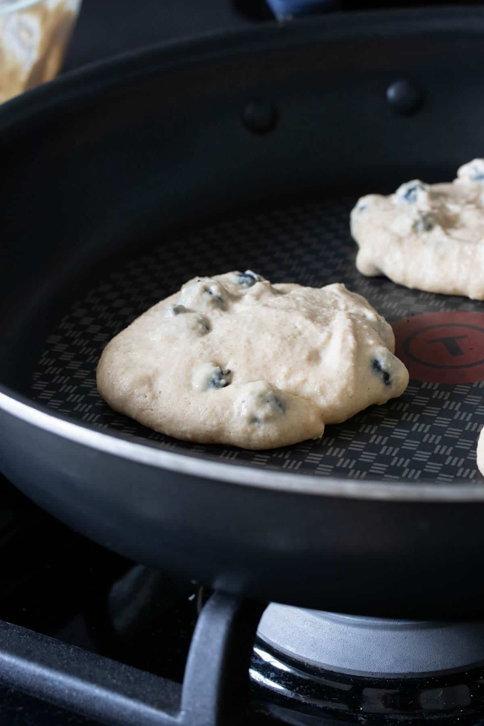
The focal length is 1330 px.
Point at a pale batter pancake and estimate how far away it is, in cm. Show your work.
Position in the image: (252, 361)
Opposite edges: (97, 370), (393, 355)
Span in the image = sqrt((393 - 97)**2 + (370 - 355)**2) = 296 px
Actual span ~ 8.9 cm
Distance from the camera = focal length * actual span / span in the image = 1330 * 8.9 / 296 = 40.0 cm
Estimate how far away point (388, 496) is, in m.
0.297
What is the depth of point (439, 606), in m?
0.325
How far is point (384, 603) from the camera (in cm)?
32.5
